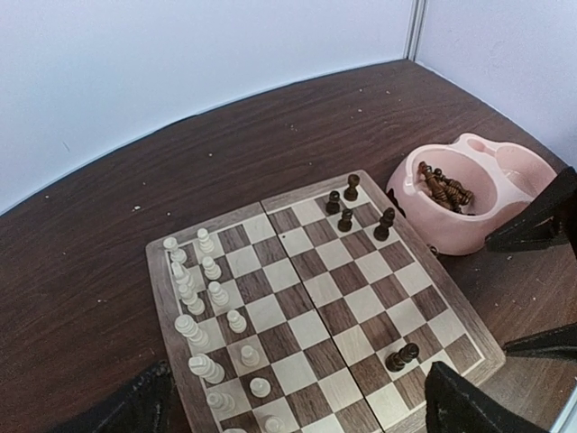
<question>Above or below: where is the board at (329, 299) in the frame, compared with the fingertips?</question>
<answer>above</answer>
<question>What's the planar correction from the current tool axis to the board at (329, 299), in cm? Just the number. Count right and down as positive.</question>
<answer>[2.8, 9.1]</answer>
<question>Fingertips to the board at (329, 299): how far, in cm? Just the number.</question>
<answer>18.8</answer>
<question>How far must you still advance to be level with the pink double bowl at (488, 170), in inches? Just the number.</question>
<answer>11.6</answer>
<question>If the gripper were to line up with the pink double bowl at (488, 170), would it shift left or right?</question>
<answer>right</answer>
